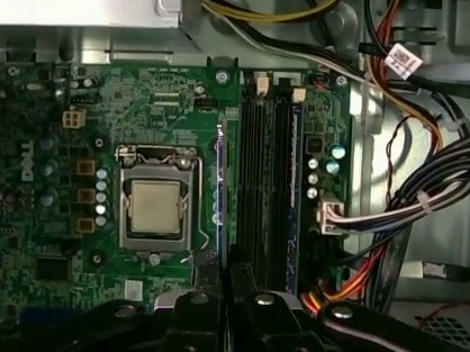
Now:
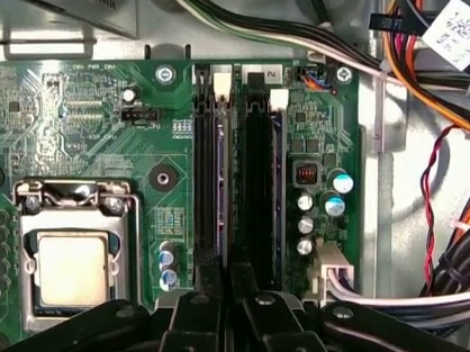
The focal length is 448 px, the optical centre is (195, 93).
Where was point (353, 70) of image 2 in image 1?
[347, 78]
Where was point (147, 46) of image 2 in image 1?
[209, 57]
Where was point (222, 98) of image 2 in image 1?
[261, 93]
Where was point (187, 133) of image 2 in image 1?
[235, 116]
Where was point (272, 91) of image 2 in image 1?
[295, 90]
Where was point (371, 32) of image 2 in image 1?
[360, 53]
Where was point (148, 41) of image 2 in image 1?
[209, 53]
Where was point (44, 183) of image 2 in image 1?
[137, 148]
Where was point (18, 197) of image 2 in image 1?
[119, 156]
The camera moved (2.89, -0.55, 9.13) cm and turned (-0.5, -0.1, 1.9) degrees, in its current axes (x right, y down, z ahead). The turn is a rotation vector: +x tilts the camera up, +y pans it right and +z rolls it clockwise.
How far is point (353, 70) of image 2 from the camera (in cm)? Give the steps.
Match in image 1: (347, 78)
Lens distortion: small
With the camera's turn undone = (347, 78) rotated by (0.5, 0.1, -1.9) degrees = (347, 69)
Parallax in x = 347 - 353 = -6 px, too small to triangulate
Depth ≈ 18.0 cm
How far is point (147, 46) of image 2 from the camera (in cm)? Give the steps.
Match in image 1: (209, 57)
Lens distortion: small
With the camera's turn undone = (209, 57) rotated by (0.5, 0.1, -1.9) degrees = (209, 53)
Parallax in x = 209 - 147 = 62 px
Pixels from centre = 209 - 195 = 14 px
Depth = (focal length × move right - pixels from centre × move ahead) / parallax = (448 × 2.89 - 14 × 9.13) / 62 = (1294.72 - 127.82) / 62 = 1166.9 / 62 = 18.8 cm
